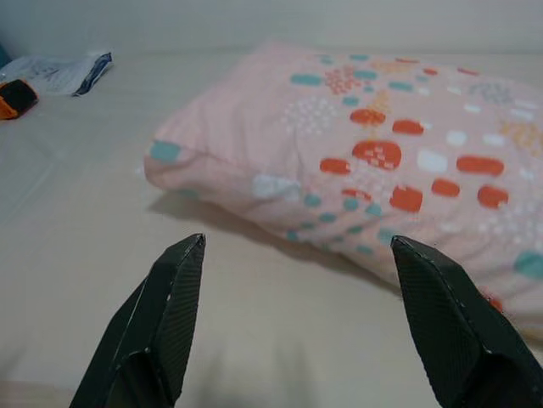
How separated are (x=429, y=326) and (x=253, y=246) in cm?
34.9

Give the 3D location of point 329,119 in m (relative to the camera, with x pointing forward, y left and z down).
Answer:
(0.374, -0.064, -0.088)

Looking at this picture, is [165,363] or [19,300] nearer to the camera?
[165,363]

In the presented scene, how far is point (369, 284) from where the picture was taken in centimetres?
38.1

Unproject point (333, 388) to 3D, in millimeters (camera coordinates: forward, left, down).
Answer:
(315, -58, 171)

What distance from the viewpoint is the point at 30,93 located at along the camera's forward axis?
865 mm

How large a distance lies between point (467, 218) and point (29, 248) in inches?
21.47

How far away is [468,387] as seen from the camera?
2.75 inches

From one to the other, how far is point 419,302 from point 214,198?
305 millimetres

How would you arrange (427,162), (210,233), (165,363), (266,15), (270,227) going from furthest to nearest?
(266,15)
(210,233)
(270,227)
(427,162)
(165,363)

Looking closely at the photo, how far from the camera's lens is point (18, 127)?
0.81 metres

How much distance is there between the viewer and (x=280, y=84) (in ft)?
1.37

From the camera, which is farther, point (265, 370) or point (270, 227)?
point (270, 227)

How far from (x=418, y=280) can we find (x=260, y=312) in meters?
0.29

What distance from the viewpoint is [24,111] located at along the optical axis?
846 millimetres

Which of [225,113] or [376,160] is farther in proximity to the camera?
[225,113]

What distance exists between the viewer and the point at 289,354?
33.7 centimetres

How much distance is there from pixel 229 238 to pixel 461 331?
0.38 meters

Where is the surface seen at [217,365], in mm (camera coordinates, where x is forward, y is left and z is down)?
(334, 51, 159)

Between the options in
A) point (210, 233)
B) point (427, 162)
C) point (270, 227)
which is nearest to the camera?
point (427, 162)

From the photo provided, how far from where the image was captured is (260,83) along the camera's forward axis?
0.42m

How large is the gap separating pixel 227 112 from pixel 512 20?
81.6 cm

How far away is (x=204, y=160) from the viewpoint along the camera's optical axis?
36.3cm
